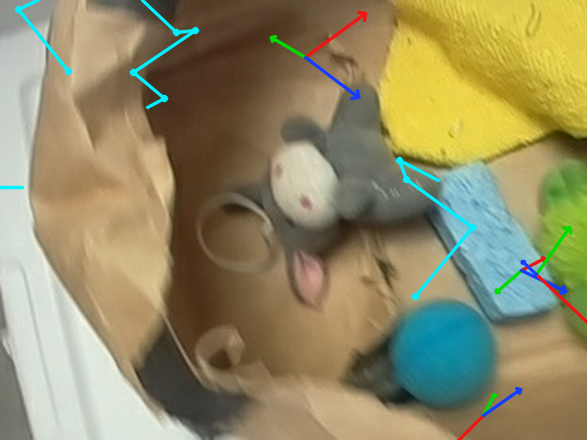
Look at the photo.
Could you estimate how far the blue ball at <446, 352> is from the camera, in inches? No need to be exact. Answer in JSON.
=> {"answer_in": 9}
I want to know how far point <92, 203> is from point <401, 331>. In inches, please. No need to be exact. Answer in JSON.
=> {"answer_in": 5}
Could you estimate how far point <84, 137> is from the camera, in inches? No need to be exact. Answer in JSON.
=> {"answer_in": 7}
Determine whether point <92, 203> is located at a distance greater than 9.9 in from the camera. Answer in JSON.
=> {"answer": false}
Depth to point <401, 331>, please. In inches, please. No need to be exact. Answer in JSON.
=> {"answer_in": 9}
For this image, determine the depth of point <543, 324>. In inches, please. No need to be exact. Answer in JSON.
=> {"answer_in": 9}
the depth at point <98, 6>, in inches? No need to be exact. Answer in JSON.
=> {"answer_in": 7}
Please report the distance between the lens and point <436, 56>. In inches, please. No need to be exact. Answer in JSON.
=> {"answer_in": 11}
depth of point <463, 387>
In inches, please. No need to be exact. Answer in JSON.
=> {"answer_in": 9}
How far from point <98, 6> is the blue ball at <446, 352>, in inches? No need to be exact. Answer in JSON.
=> {"answer_in": 6}
